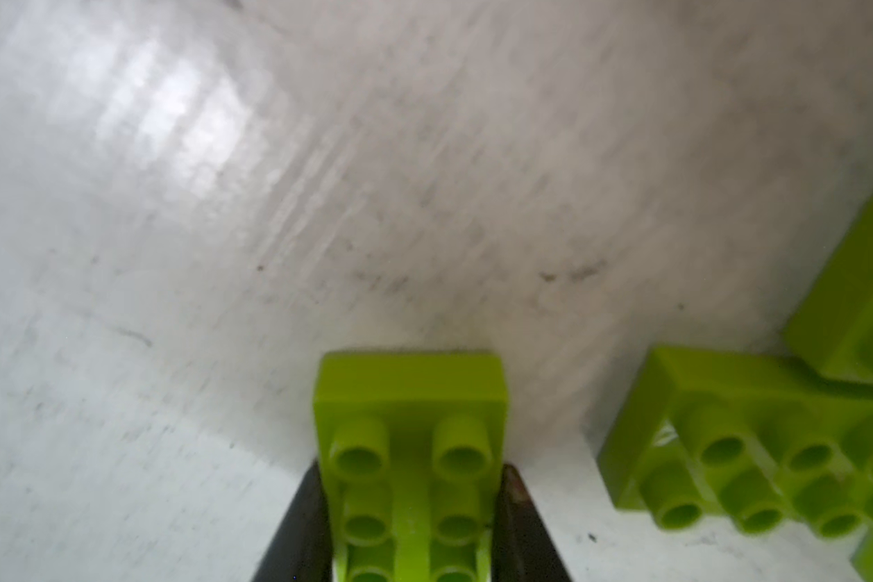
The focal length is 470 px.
(1) Before approaching the lime-green studded plastic brick at 413,402, how far must I move horizontally and vertically to be lined up? (Unit: centimetres)
Solution: 0.1 cm right and 3.2 cm up in the gripper's frame.
